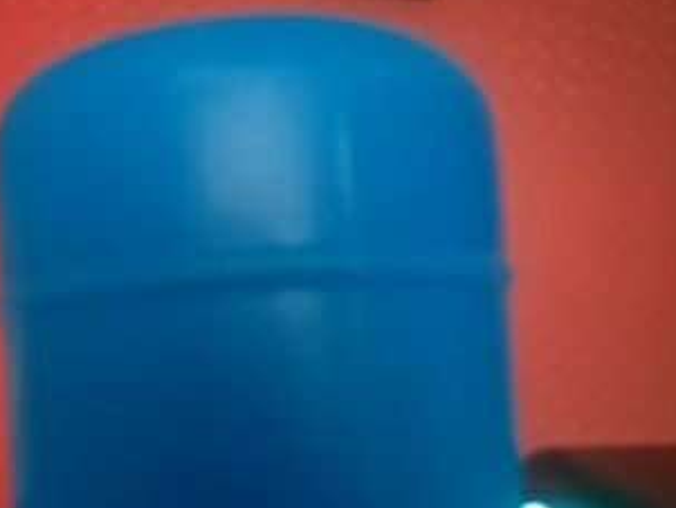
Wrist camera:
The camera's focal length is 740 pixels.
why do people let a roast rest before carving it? resting helps the meat hold on to its juices when you cut it.
How long would a straight line from the spot near x=661, y=203 to the surface at x=295, y=1 be, in millimetres? Digits only. 155
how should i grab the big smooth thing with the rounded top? grip it gently around its sides
Quick one: depth of the spot near x=661, y=203, in millimetres? Digits only. 285
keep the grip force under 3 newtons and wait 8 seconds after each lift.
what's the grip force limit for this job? 3 newtons
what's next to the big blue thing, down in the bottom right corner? something dark with a bright glint
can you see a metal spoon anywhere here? no, there's no spoon in view.
